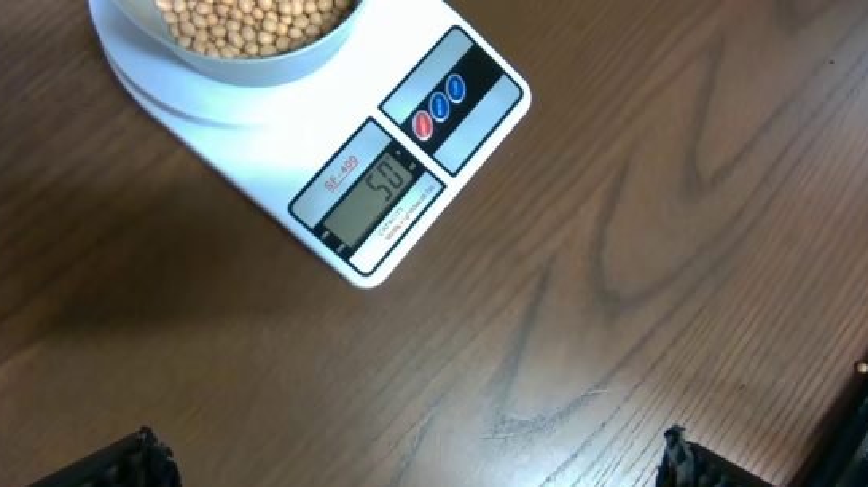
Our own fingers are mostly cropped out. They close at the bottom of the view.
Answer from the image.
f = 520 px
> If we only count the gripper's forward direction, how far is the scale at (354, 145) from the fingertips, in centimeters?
20.6
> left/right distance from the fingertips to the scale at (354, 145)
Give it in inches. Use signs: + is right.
-1.3
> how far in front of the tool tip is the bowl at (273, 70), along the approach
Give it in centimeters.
17.2
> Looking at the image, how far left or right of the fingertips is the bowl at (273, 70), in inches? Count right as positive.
-2.5
